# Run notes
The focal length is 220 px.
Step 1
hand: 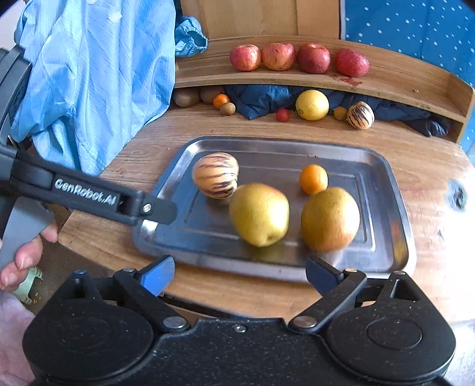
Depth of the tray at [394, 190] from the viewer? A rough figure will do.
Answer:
around 9 inches
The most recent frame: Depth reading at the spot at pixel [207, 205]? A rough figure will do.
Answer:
around 10 inches
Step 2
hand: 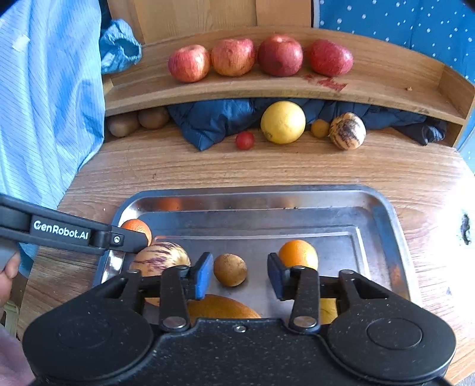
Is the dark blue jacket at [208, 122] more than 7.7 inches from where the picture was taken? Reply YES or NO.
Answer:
YES
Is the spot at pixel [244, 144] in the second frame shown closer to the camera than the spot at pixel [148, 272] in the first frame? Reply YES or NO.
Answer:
NO
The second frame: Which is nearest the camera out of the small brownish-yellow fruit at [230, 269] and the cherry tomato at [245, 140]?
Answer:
the small brownish-yellow fruit
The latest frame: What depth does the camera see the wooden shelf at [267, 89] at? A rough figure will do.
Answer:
around 10 inches
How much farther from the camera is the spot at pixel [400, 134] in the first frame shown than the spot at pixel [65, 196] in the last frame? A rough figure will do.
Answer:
2 inches
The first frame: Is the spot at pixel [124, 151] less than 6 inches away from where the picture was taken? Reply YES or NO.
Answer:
NO
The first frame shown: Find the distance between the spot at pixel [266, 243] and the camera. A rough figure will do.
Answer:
around 8 inches
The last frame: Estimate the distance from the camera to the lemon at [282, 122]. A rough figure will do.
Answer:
around 10 inches
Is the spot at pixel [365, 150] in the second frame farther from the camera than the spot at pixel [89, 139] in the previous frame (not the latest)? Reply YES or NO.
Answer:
NO
